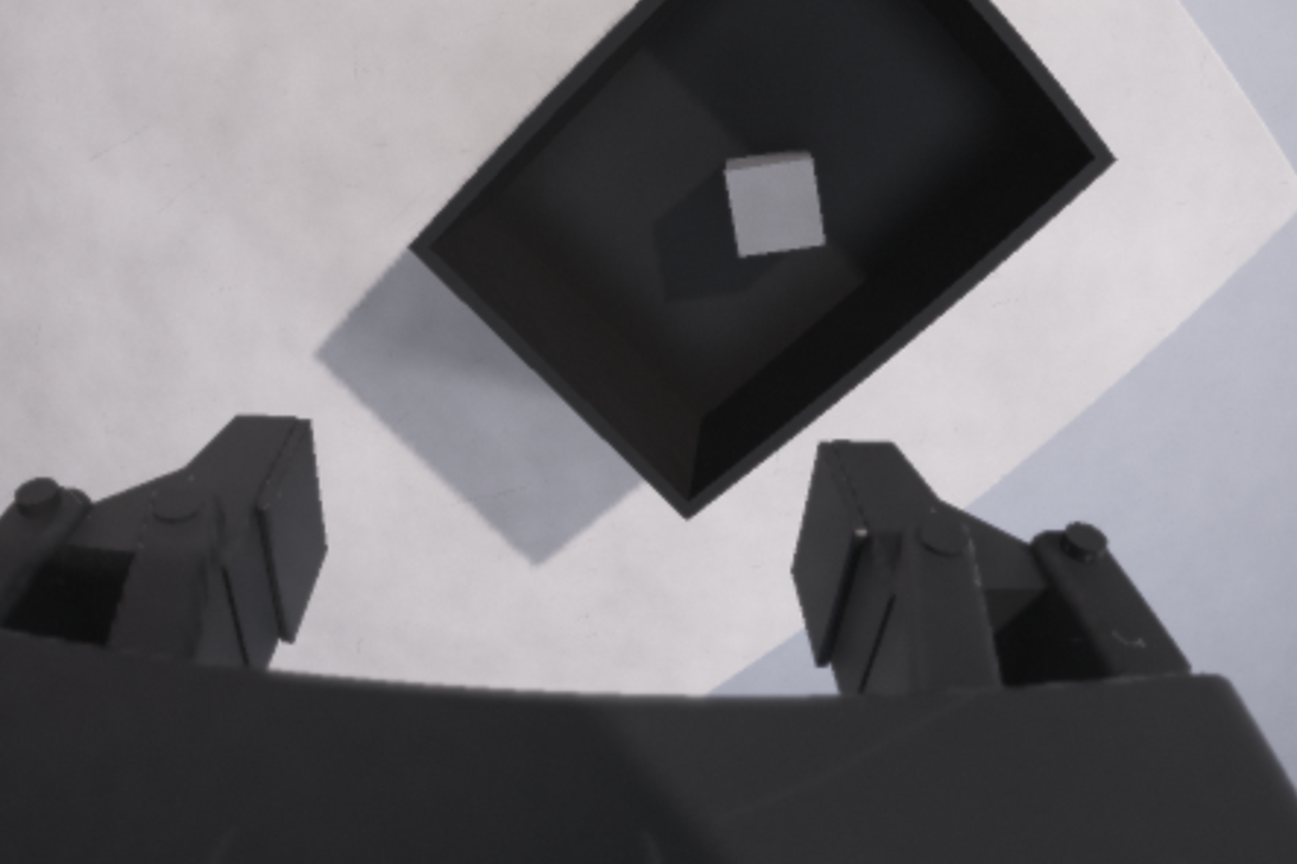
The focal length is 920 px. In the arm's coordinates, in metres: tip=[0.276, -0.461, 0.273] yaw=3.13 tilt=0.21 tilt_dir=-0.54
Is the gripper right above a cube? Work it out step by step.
Cube: at (774, 203)
Spot straight below the gripper: (704, 156)
Offset right in the image ≈ 0.029 m
Offset up in the image ≈ -0.011 m
Image right, in the arm's axes = (cos(yaw), sin(yaw)) = (cos(3.13), sin(3.13)) = (-1.000, 0.012)
Image up, in the arm's axes = (-sin(yaw), cos(yaw)) = (-0.012, -1.000)
Move = offset right × image right + offset up × image up = 0.029 × (-1.000, 0.012) + (-0.011) × (-0.012, -1.000) = (-0.029, 0.011) m
Goal = tip + move = (0.276, -0.461) + (-0.029, 0.011) = (0.247, -0.450) m
Length of the move = √((-0.029)² + 0.011²) = 0.031 m
Lined up (within 0.02 m)? 0.031 ≥ 0.02, so no
